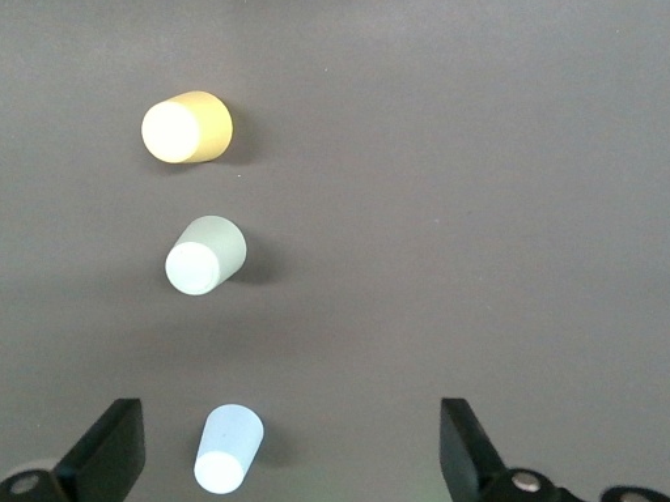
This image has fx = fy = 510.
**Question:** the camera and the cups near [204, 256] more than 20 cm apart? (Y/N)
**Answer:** Y

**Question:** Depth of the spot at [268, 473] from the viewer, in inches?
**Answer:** That's 26.6 in.

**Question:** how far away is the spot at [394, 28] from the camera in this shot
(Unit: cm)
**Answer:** It's roughly 51.3 cm from the lens.

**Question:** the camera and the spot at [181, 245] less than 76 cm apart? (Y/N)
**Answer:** Y

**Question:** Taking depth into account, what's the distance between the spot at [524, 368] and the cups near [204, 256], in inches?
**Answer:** Just about 15.8 in.

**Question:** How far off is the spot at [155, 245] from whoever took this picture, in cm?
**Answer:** I'd estimate 58.6 cm.

